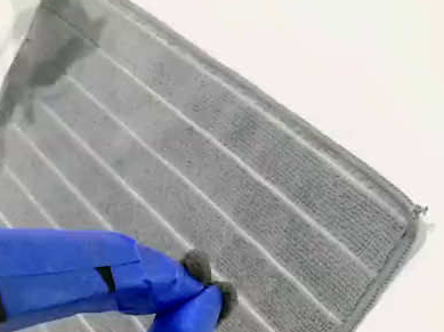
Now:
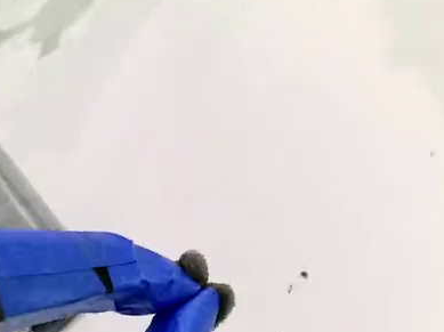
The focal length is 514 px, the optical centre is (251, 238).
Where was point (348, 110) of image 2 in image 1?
[407, 178]
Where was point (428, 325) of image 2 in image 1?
out of view
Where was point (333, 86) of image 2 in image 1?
[384, 144]
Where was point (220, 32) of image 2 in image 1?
[235, 61]
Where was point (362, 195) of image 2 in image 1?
[440, 293]
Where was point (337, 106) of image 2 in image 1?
[393, 173]
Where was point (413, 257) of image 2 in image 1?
out of view
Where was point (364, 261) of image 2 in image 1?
out of view
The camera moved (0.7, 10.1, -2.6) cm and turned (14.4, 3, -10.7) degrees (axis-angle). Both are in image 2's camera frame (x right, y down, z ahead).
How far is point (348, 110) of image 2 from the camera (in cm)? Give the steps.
Match in image 1: (407, 178)
Lens distortion: small
With the camera's turn undone = (407, 178) rotated by (-14.4, -3, 10.7) degrees = (376, 335)
Parallax in y = 335 - 110 = 225 px
Pixels from centre = 335 - 238 = 97 px
Depth = (focal length · move down - pixels from centre · move ahead) / parallax = (514 · 10.1 - 97 · (-2.6)) / 225 = (5191.4 - (-252.2)) / 225 = 5443.6 / 225 = 24.2 cm
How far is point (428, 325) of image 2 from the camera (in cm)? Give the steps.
Match in image 1: out of view, so can't triangulate
Depth ≈ 18.1 cm
